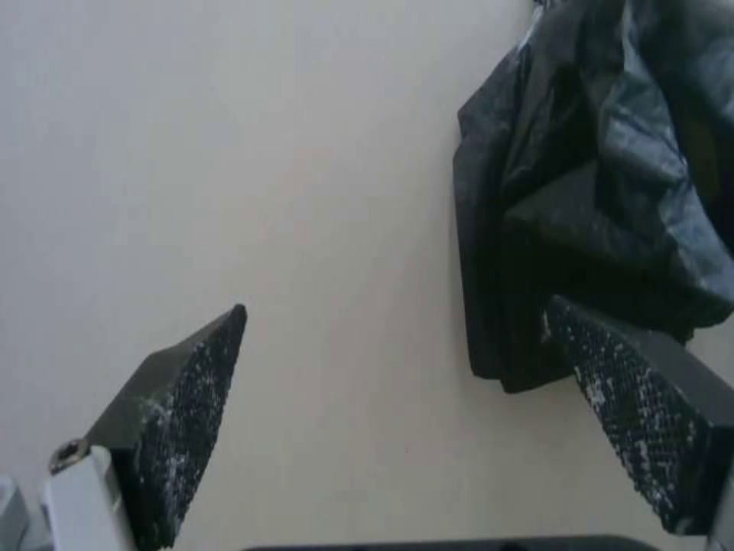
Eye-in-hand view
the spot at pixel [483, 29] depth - 45.3 centimetres
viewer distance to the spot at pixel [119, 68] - 47.4 centimetres
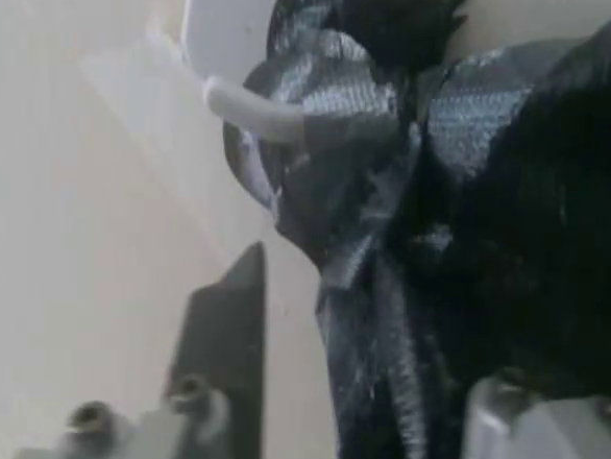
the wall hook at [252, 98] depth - 10.3 centimetres
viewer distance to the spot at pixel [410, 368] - 9.8 centimetres
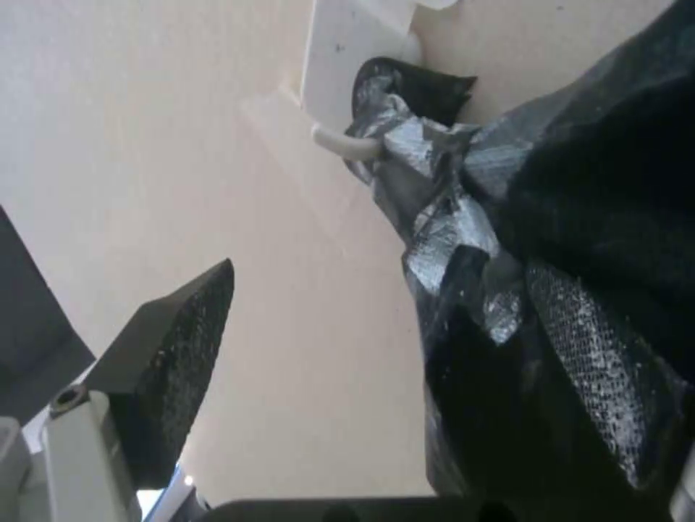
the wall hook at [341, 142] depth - 13.1 centimetres
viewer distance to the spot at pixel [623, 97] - 8.4 centimetres
